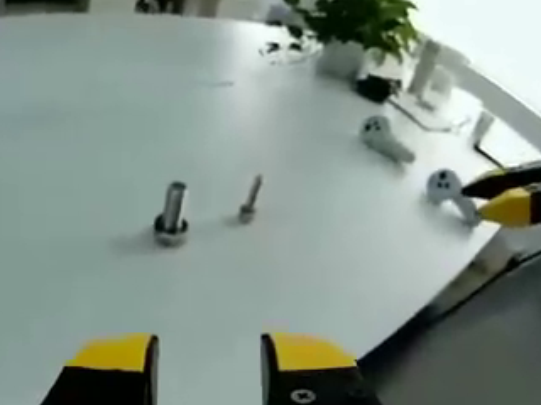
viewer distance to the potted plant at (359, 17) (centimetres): 91
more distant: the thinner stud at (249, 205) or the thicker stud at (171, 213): thinner stud
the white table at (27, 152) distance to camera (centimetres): 38
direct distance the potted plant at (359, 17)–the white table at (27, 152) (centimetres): 91
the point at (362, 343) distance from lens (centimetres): 34
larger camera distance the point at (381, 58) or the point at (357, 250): point at (381, 58)
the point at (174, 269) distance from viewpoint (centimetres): 34
